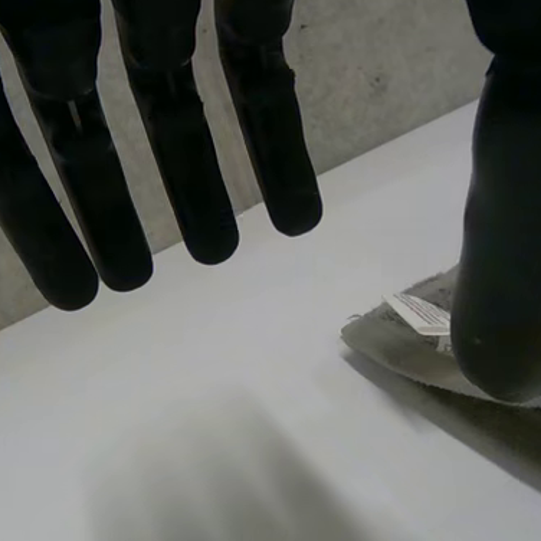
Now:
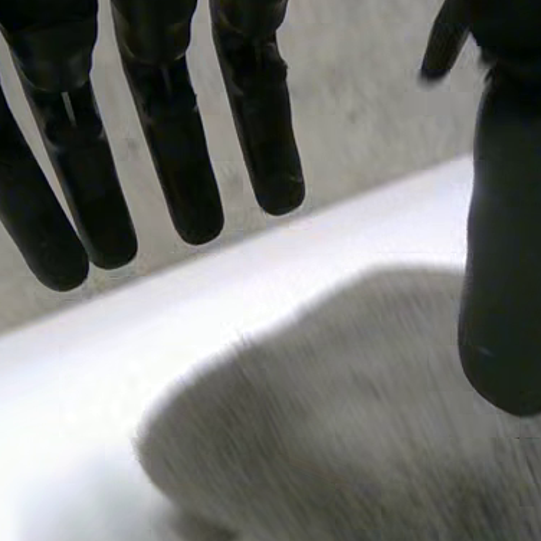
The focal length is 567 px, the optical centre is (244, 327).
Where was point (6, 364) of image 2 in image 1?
[189, 268]
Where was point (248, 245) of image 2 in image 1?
[393, 146]
